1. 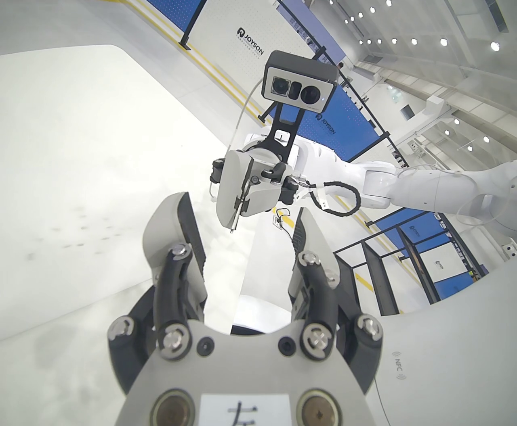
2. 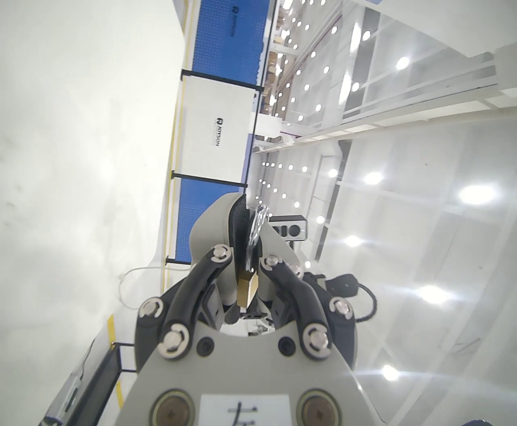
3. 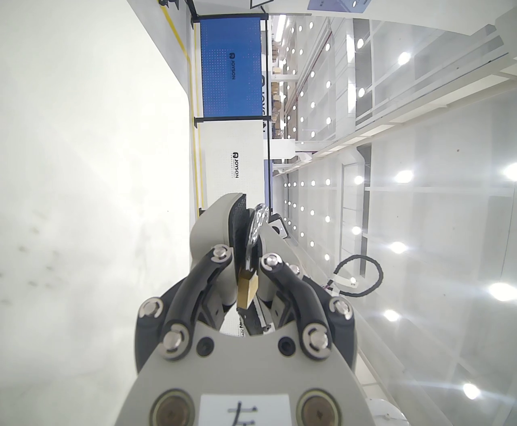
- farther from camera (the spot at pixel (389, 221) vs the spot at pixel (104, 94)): The spot at pixel (389, 221).
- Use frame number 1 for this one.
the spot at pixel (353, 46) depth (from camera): 18.6 ft.
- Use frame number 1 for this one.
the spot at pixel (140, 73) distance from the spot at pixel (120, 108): 0.6 ft.
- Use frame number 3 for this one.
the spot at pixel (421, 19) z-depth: 8.2 ft.
